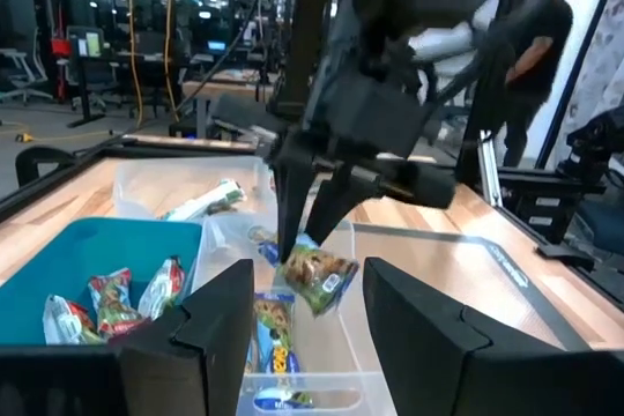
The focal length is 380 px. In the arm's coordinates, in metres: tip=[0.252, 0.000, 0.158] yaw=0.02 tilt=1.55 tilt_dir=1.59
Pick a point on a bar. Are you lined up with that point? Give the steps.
Bar: pixel (318, 274)
Going straight down, the gripper lands: below the image
Gap right in the image: about 0.020 m
Gap up in the image: about 0.118 m
Image right, in the arm's axes = (cos(yaw), sin(yaw)) = (cos(0.02), sin(0.02)) = (1.000, 0.020)
Image up, in the arm's axes = (-sin(yaw), cos(yaw)) = (-0.020, 1.000)
Move = gap right * image right + gap up * image up = 0.020 * (1.000, 0.020) + 0.118 * (-0.020, 1.000) = (0.018, 0.118) m
Target = tip + move = (0.252, 0.000) + (0.018, 0.118) = (0.270, 0.118) m
Length of the move = sqrt(0.018^2 + 0.118^2) = 0.119 m
Lined up (within 0.02 m)? 0.119 >= 0.02, so no
